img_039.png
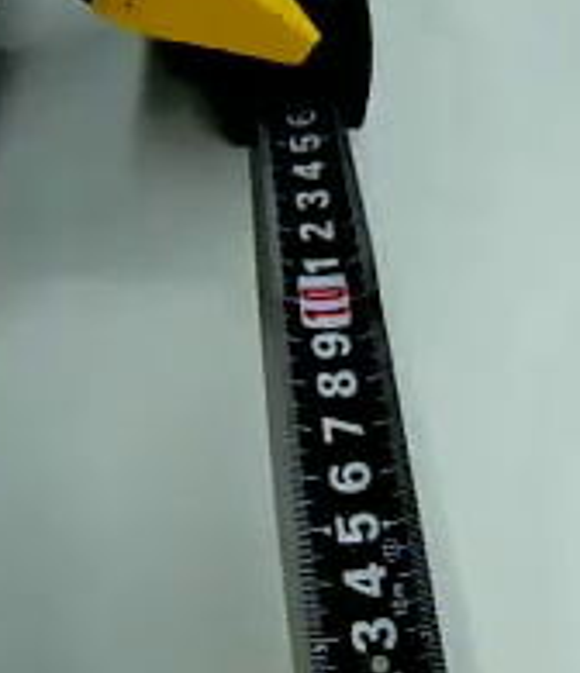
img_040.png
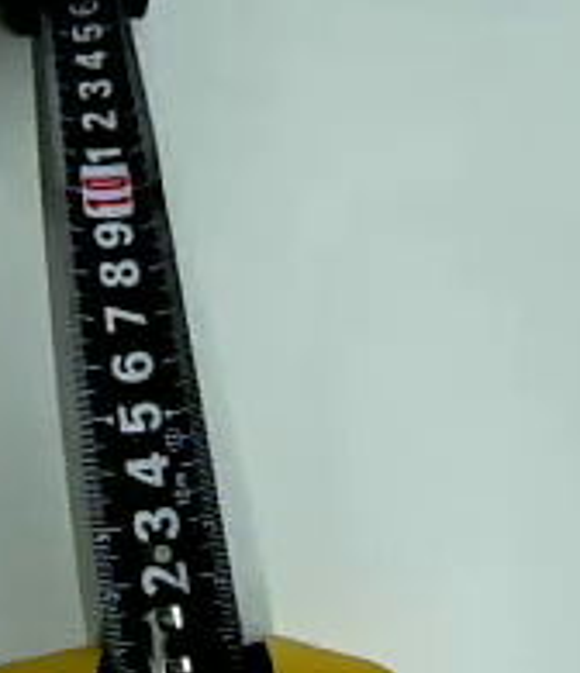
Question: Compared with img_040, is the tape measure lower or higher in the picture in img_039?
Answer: lower

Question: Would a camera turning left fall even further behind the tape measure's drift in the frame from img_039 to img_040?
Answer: no

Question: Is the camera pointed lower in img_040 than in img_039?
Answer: yes

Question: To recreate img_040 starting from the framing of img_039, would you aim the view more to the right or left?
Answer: right

